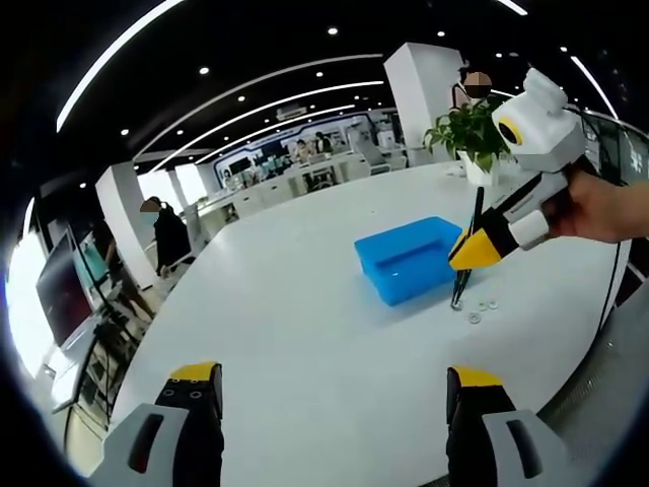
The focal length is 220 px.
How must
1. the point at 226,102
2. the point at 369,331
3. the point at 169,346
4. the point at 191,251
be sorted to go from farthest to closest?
the point at 226,102 > the point at 191,251 > the point at 169,346 > the point at 369,331

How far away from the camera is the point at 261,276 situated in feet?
1.506

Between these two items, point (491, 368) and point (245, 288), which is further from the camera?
point (245, 288)

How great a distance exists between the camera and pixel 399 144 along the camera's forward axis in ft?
9.971

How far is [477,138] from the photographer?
1.580 ft

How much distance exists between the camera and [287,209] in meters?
0.919

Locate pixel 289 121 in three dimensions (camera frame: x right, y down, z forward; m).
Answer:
(-1.136, -3.495, 4.344)

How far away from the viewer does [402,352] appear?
219 millimetres

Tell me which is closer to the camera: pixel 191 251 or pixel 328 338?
pixel 328 338

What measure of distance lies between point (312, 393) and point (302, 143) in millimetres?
5307

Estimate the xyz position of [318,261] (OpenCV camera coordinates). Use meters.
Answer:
(-0.035, -0.005, 0.445)

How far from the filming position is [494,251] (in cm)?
13.7

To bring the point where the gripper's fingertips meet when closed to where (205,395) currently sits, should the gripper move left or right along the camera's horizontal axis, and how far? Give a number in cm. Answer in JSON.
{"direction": "left", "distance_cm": 5.7}

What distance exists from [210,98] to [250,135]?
230.5 centimetres

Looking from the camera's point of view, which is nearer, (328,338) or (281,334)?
(328,338)

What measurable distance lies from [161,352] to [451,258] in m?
0.520

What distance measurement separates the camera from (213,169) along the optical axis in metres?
4.551

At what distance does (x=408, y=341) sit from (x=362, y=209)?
1.608 ft

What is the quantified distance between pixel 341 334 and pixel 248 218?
0.920 m

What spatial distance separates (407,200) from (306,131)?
500.8 centimetres

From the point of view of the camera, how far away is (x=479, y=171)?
594 millimetres

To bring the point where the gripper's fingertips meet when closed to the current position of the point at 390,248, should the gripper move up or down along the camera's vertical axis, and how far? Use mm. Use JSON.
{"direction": "up", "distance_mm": 85}

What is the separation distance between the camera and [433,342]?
0.708 feet

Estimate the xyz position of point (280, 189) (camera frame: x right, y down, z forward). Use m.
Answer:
(-0.674, -0.904, 2.442)

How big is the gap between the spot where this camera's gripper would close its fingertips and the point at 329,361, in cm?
13.4

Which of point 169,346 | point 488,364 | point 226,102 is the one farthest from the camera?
point 226,102

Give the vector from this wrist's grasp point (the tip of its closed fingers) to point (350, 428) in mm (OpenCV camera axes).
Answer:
(10, 98, 44)
